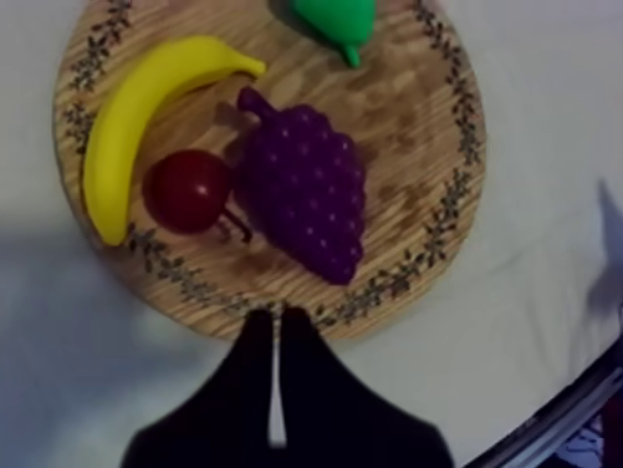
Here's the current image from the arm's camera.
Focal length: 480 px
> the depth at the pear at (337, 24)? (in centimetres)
32.2 centimeters
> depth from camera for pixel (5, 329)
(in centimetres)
27.0 centimeters
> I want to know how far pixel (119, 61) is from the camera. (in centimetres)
29.6 centimeters
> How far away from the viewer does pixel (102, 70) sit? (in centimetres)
29.2 centimeters
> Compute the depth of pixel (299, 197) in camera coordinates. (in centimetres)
29.4 centimeters
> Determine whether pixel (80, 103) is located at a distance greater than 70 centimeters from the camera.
no
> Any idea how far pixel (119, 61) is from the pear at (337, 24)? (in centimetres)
15.5 centimeters
